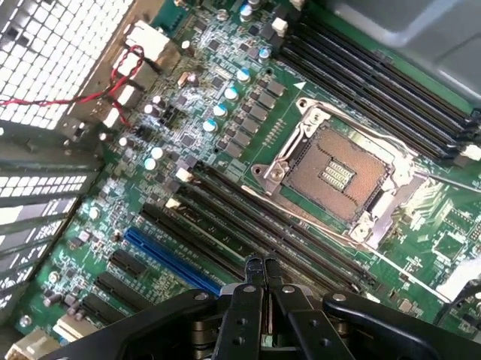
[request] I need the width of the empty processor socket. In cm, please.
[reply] 5.7
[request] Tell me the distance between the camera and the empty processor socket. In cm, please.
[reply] 20.4
